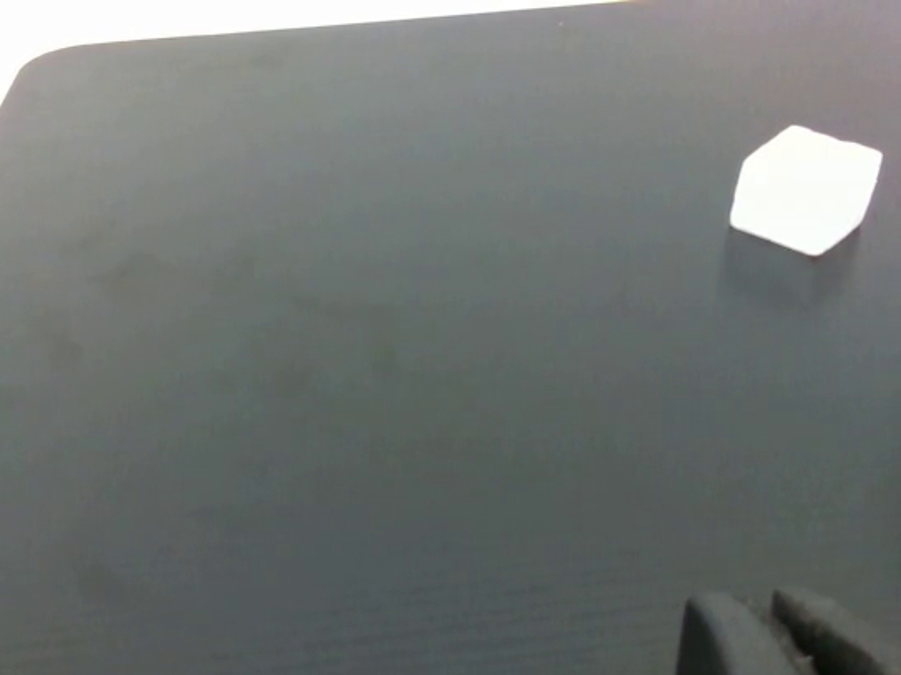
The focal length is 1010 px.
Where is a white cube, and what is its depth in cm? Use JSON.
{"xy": [807, 186], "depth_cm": 34.7}
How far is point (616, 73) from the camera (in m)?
0.490
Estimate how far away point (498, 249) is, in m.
0.373
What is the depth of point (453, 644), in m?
0.235
